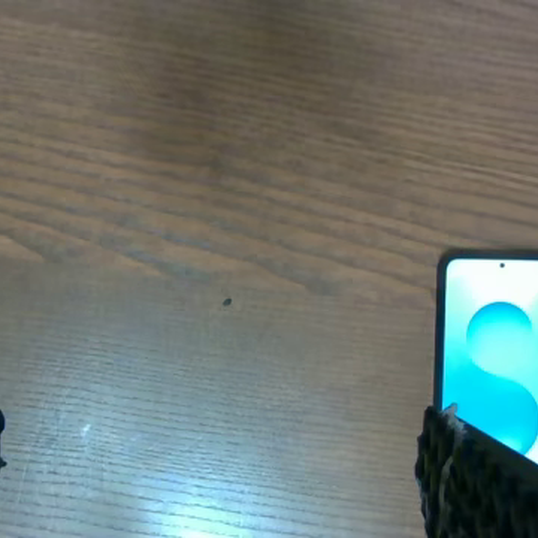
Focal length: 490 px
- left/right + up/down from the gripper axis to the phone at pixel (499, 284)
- right 7.0 inches; down 2.7 inches
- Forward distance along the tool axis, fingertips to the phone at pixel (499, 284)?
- around 7.7 inches
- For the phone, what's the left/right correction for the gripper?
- right 7.0 inches
